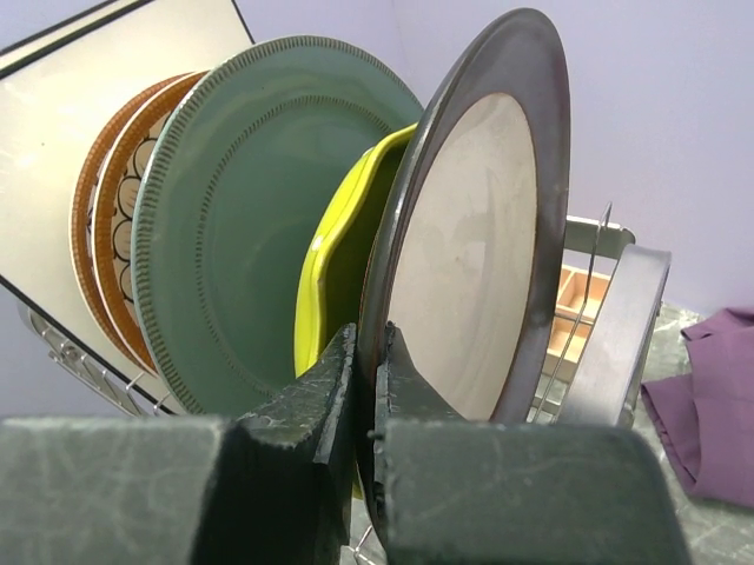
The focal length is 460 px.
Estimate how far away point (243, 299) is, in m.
0.22
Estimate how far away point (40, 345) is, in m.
0.50
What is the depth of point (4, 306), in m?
0.46
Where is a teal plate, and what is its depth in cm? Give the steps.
Pixel: (255, 152)
Endpoints: (167, 383), (331, 39)
Apparent size = sqrt((331 - 167)^2 + (383 - 39)^2) = 381 px
Real size: about 17.8 cm
Distance from the camera = focal length * real size / apparent size = 460 * 17.8 / 381 = 21.5 cm
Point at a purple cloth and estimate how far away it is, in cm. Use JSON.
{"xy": [700, 411], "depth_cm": 51.7}
